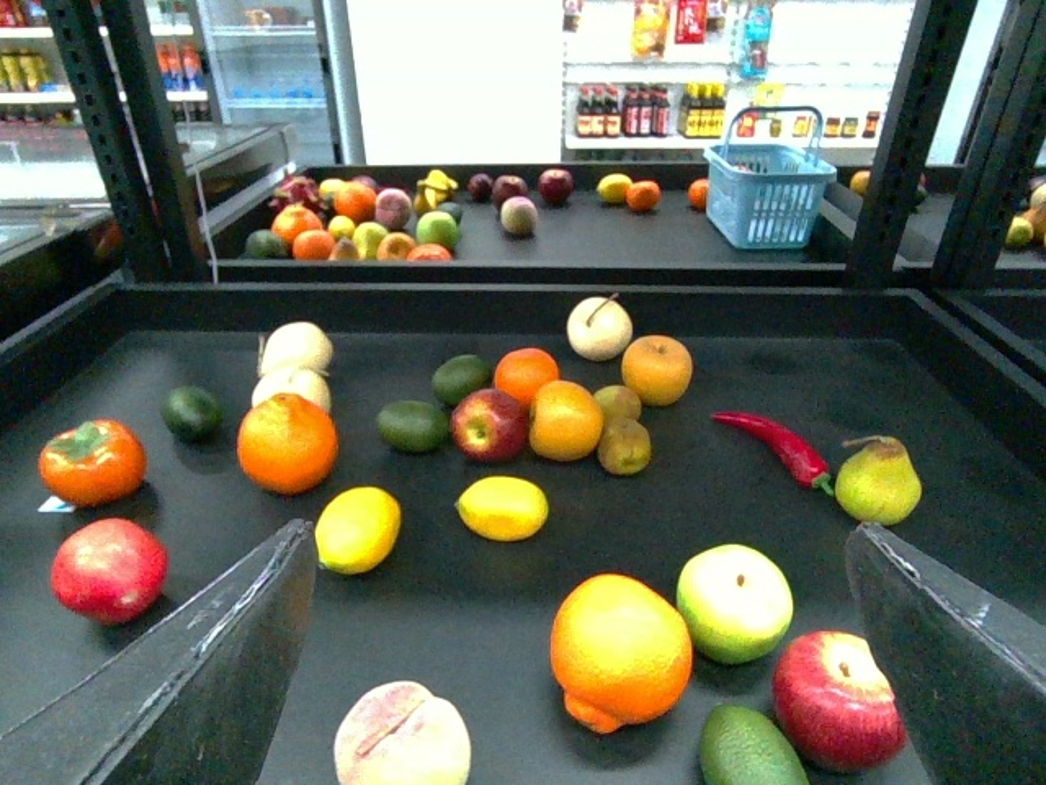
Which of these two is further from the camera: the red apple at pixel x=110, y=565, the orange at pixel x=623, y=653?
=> The red apple.
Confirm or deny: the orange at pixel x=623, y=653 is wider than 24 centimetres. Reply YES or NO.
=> NO.
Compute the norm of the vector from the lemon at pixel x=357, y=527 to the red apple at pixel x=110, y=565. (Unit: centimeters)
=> Approximately 19.1 centimetres.
